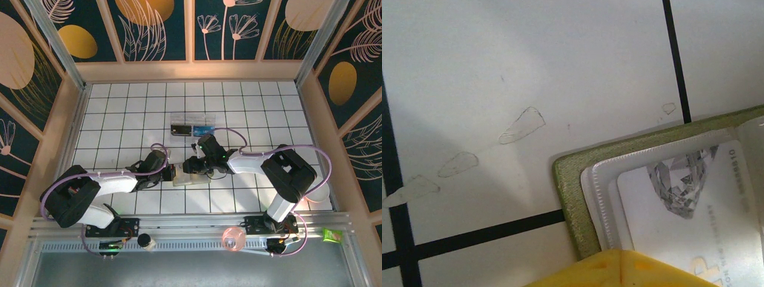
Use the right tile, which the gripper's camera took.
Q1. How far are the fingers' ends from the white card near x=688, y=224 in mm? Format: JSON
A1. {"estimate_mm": 29}

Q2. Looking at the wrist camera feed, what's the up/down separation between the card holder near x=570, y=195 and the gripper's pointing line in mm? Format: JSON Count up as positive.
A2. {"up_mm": 20}

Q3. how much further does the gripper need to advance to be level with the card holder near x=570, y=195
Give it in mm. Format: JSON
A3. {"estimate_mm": 10}

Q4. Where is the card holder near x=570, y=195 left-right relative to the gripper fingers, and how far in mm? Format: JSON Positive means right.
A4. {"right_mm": -15}

